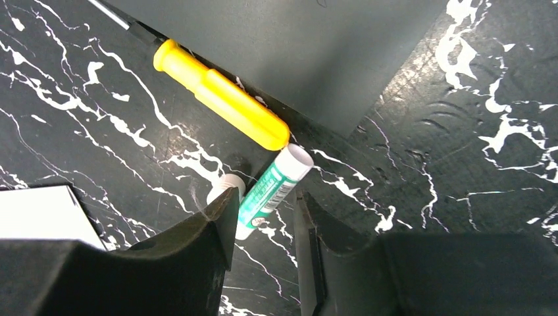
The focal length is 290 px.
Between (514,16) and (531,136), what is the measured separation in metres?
0.064

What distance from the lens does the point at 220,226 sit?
0.104m

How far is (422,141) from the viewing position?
6.38 inches

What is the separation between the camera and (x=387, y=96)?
0.153 meters

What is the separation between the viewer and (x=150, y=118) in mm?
181

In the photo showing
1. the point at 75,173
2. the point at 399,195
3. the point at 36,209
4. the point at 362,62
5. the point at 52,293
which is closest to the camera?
the point at 52,293

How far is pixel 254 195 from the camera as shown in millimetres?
176

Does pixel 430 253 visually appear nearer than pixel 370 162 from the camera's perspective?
Yes

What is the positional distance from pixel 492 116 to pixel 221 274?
15.7 cm

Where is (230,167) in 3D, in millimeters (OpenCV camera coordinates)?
(-32, 4, 189)

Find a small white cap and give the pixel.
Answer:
(224, 187)

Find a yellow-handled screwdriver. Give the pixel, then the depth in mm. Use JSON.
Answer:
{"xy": [220, 95], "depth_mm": 151}

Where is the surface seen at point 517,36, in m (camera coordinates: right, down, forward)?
(0.112, -0.058, 0.132)

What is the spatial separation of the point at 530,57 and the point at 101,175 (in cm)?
26.9

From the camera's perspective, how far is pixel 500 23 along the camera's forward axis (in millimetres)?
131

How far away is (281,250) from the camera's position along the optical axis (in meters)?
0.215

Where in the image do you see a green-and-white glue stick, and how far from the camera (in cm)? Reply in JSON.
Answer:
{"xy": [273, 187], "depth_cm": 16.8}

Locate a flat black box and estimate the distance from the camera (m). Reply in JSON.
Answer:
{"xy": [297, 45], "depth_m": 0.125}

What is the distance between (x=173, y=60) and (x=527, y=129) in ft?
0.624

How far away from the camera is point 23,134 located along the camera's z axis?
0.663 ft

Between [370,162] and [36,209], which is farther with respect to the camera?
[36,209]
